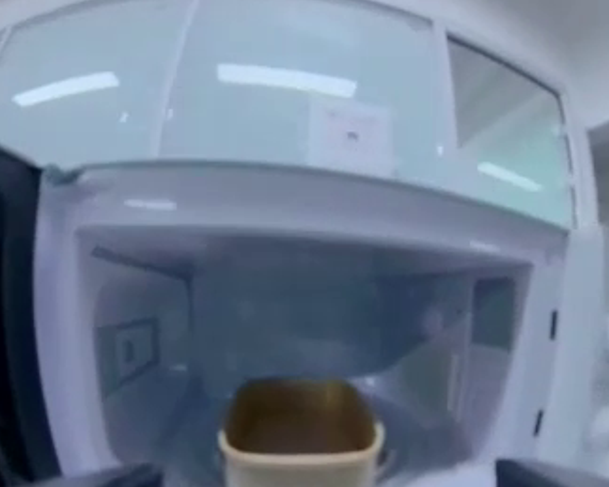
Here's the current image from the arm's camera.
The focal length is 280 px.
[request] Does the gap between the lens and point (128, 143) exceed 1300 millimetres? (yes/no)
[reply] No.
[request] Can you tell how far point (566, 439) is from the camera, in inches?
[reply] ~5.1 inches.
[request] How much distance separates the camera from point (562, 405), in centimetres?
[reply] ~14.3 centimetres.
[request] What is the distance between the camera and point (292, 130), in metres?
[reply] ~1.054 metres.
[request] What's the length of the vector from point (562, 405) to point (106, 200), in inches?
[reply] ~12.9 inches.
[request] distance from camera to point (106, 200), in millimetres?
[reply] ~130 millimetres.
